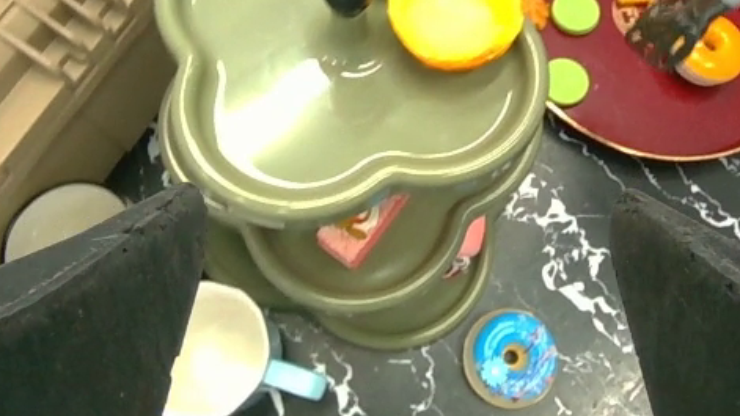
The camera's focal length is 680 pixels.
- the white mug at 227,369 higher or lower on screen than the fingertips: lower
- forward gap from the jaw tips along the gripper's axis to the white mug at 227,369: 6.1 cm
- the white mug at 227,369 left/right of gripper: left
